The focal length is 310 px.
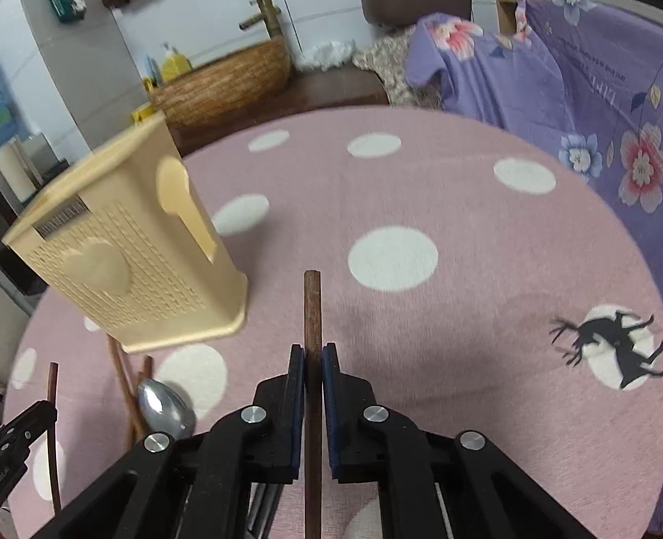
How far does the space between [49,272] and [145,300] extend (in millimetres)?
81

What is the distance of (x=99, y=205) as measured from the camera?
0.131 m

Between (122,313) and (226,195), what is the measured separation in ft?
0.734

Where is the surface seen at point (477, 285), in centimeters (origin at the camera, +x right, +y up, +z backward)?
(10.5, -1.1, -20.8)

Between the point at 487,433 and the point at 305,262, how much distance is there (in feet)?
0.626

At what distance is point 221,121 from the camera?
643mm

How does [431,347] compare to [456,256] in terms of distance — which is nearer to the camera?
[431,347]

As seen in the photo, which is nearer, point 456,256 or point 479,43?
point 456,256

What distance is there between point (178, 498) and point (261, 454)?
0.085 feet

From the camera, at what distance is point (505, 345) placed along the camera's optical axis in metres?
0.172

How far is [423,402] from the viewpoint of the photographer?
0.164 m

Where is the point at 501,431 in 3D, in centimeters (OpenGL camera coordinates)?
(9.6, -8.9, -13.9)

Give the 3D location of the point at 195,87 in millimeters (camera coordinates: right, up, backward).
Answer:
(-286, 395, -546)

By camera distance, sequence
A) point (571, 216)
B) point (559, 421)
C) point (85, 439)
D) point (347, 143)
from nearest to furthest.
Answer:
point (559, 421)
point (85, 439)
point (571, 216)
point (347, 143)

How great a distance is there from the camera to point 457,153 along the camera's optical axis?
1.077 ft

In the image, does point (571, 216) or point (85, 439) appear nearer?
point (85, 439)

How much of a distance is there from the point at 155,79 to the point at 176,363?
1.073 meters

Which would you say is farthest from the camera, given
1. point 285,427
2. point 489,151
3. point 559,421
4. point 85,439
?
point 489,151

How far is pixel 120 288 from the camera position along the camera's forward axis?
0.179 meters

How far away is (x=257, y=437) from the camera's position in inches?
2.81

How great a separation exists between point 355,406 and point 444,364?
0.111 m

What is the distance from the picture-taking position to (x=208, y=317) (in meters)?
0.217

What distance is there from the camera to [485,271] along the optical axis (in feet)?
0.700
